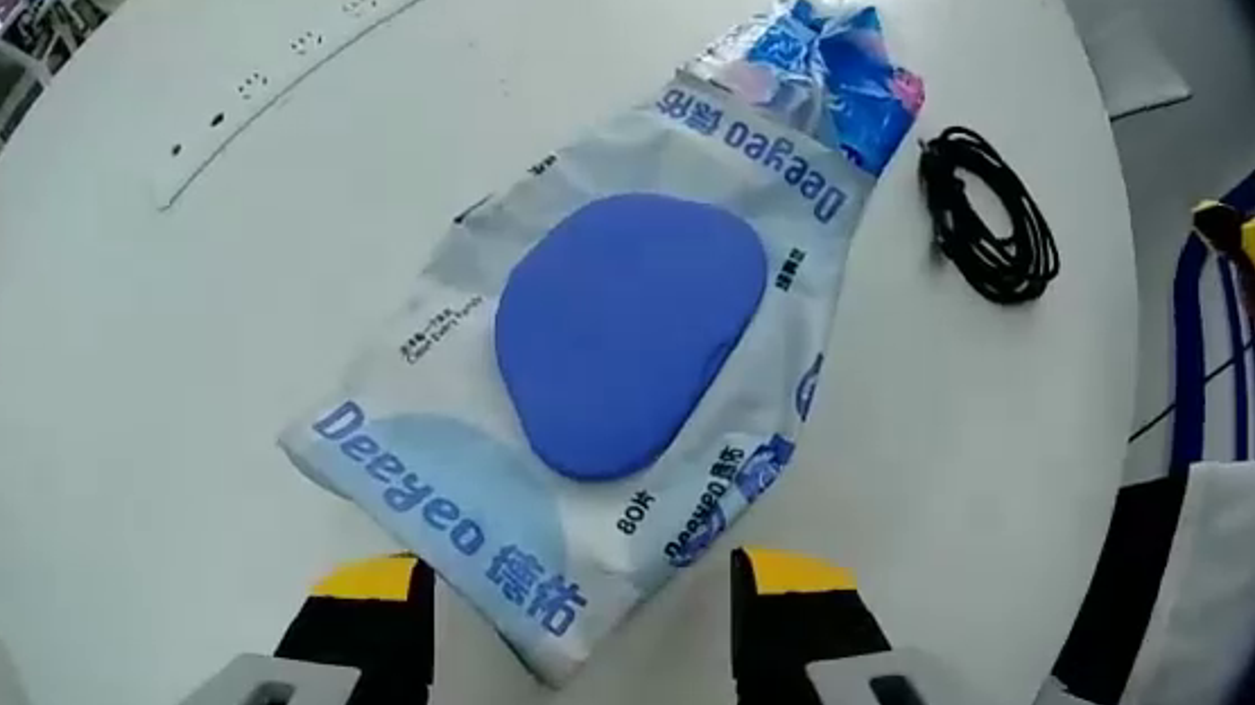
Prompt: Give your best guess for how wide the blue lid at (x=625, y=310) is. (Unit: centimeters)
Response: 7.4

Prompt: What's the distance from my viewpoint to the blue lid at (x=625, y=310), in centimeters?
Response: 15.6

